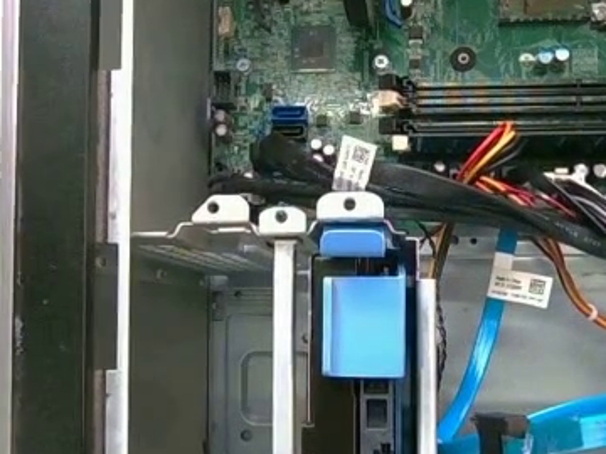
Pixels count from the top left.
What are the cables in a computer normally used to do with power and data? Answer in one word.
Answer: Transmit
From this vantage point, how far off is the spot at pixel (31, 116)? Give it in millimeters.
Answer: 172 millimeters, roughly.
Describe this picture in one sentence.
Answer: It looks down into an open computer case with a green circuit board, bundled black cables, flat blue cables, and a bright blue plastic part between metal brackets.
Please report the distance between the lens and the spot at pixel (542, 34). Give it in millimeters.
Answer: Roughly 316 millimeters from the viewpoint.
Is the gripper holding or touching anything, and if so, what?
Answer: No gripper fingers can be seen, and nothing appears to be held.
Which lies at the greater depth: the spot at pixel (10, 140) or the spot at pixel (68, 303)?
Answer: That would be the spot at pixel (10, 140).
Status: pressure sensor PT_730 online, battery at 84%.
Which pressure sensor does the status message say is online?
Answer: The pressure sensor that is online is PT_730.
